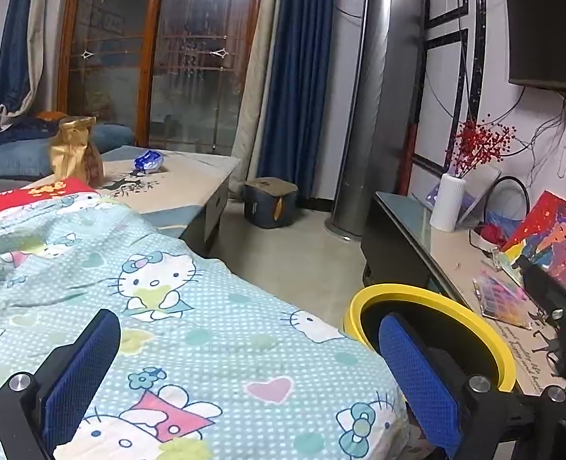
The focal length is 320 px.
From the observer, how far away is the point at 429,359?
8.2cm

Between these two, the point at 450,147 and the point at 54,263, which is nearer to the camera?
the point at 54,263

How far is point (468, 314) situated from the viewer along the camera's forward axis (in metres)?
0.466

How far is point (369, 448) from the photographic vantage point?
0.616ft

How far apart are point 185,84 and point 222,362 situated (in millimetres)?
2476

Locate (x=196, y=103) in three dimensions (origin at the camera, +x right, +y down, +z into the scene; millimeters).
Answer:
(-664, -997, 2319)

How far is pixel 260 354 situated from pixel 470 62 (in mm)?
1630

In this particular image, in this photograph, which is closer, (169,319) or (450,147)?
(169,319)

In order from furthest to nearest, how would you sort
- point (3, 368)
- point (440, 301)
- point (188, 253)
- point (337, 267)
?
point (337, 267)
point (440, 301)
point (188, 253)
point (3, 368)

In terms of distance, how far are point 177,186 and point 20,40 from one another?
2186 millimetres

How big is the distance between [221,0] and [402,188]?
1.934 metres

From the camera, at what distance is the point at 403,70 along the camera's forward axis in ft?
5.424

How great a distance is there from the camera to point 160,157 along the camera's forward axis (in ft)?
4.007

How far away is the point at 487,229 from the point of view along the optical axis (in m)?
0.948

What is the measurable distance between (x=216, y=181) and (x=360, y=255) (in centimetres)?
97.3

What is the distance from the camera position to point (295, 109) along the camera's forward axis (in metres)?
1.972

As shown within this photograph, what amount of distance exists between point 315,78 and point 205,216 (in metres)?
1.309

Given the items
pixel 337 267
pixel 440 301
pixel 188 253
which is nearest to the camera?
pixel 188 253

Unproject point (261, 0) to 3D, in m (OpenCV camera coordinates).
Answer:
(-0.099, -1.489, 1.703)

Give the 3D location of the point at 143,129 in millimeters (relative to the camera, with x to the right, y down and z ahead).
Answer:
(-1094, -800, 2281)

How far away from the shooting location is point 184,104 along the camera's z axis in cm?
231.7

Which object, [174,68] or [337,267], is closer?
[337,267]

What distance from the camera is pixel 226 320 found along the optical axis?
29.3 cm
